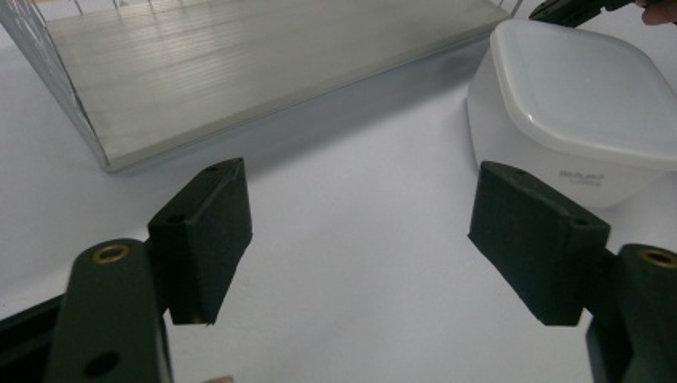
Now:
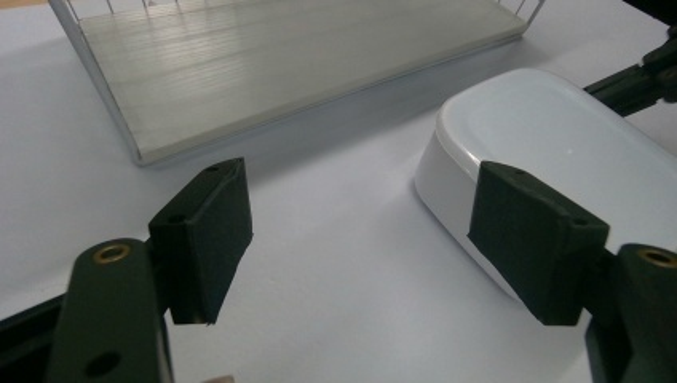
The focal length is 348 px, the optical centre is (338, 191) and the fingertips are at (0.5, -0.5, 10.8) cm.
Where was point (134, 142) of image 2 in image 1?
[101, 149]
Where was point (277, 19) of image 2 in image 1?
[254, 17]
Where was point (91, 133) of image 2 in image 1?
[58, 140]
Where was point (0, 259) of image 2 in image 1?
out of view
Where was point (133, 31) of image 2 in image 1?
[103, 32]
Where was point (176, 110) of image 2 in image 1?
[147, 114]
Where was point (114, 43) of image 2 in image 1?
[82, 46]
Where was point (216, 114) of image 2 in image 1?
[189, 116]
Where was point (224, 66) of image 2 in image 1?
[199, 66]
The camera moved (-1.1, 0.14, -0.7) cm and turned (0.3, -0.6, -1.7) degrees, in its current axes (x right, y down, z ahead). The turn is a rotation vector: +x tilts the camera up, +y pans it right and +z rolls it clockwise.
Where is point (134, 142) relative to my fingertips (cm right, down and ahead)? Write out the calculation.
Match in image 1: (101, 149)
Lens distortion: small
Without the rotation = (101, 149) rotated by (-0.3, 0.6, 1.7) degrees = (108, 144)
Disparity in x = 108 - 134 = -26 px
Pixels from centre = 108 - 338 = -230 px
Depth = (focal length * move right - pixels from centre * move ahead) / disparity = (348 * (-1.1) - (-230) * (-0.7)) / (-26) = (-382.8 - 161) / (-26) = -543.8 / (-26) = 20.9 cm
Right of the camera ≈ -12.4 cm
Down from the camera ≈ -3.0 cm
From the fingertips = (right, down, depth) - fingertips = (-12.4, -3.0, 20.9) - (0.5, -0.5, 10.8) = (-12.9, -2.5, 10.1) cm
Between the fingers? no
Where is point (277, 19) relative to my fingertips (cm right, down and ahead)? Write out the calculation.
Match in image 1: (254, 17)
Lens distortion: small
Without the rotation = (254, 17) rotated by (-0.3, 0.6, 1.7) degrees = (263, 17)
Disparity in x = 263 - 277 = -14 px
Pixels from centre = 263 - 338 = -75 px
Depth = (focal length * move right - pixels from centre * move ahead) / disparity = (348 * (-1.1) - (-75) * (-0.7)) / (-14) = (-382.8 - 52.5) / (-14) = -435.3 / (-14) = 31.1 cm
Right of the camera ≈ -5.6 cm
Down from the camera ≈ -15.5 cm
From the fingertips = (right, down, depth) - fingertips = (-5.6, -15.5, 31.1) - (0.5, -0.5, 10.8) = (-6.1, -15.0, 20.3) cm
Between the fingers? no
